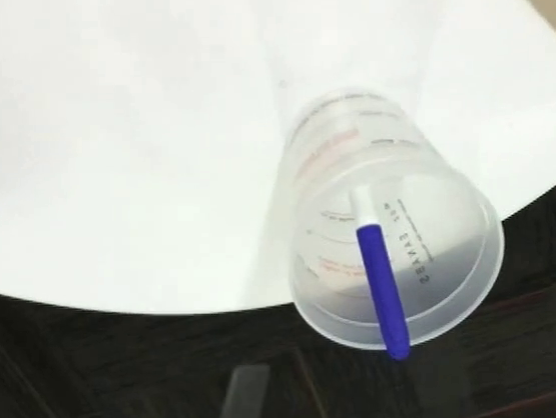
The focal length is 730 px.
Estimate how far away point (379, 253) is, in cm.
32.0
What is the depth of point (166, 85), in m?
0.35
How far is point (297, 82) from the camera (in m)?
0.36
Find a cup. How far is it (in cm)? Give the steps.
Pixel: (337, 239)
Edges: (287, 146), (458, 323)
Apparent span = √((458 − 287)² + (323 − 146)²) = 246 px
True span ≈ 11.8 cm
Depth = focal length × true span / apparent span = 730 × 11.8 / 246 = 35.0 cm
